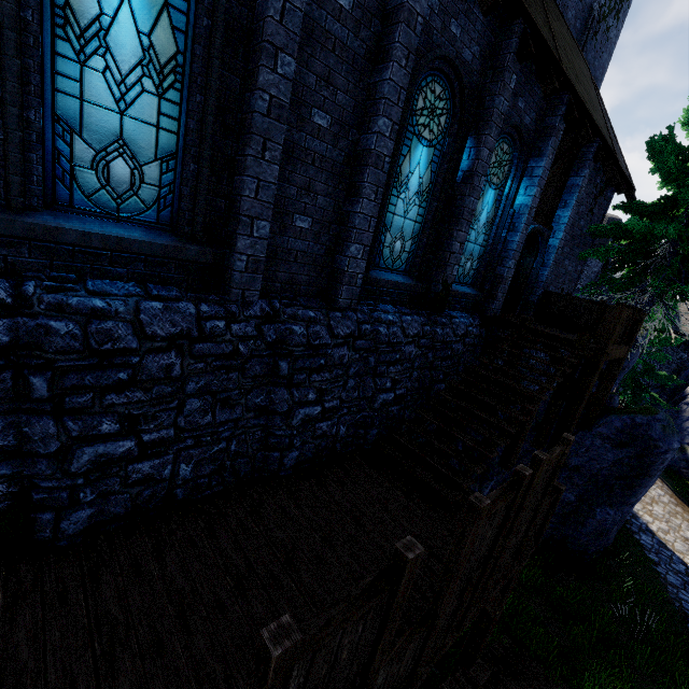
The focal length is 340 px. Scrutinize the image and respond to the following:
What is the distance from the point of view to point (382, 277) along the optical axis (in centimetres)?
702

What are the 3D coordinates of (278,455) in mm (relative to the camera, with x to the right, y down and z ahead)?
(-1128, 1898, 5867)

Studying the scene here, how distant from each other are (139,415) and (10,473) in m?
1.27

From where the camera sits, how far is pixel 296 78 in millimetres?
4754

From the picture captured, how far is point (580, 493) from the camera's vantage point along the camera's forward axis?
11367 millimetres

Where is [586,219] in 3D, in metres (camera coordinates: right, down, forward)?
(9.45, -4.91, 13.48)

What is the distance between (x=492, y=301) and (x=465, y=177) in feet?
13.0

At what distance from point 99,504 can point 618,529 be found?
17727 millimetres

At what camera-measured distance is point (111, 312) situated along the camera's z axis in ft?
12.8

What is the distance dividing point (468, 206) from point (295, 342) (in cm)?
507

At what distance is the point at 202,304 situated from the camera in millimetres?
4672

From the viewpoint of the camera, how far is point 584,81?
10633 millimetres

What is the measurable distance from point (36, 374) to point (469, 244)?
8.97m

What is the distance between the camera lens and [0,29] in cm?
302

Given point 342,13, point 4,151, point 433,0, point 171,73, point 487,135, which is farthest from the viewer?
point 487,135

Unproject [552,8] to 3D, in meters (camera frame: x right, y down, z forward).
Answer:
(5.70, -9.20, 9.42)

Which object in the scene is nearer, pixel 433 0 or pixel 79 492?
pixel 79 492

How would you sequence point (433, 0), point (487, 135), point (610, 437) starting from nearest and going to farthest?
point (433, 0), point (487, 135), point (610, 437)

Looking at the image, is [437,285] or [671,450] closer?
[437,285]

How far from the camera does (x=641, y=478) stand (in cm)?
1143

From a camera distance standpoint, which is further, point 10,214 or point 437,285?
point 437,285

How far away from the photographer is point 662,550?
47.1 feet

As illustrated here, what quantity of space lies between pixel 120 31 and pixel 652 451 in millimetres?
15422
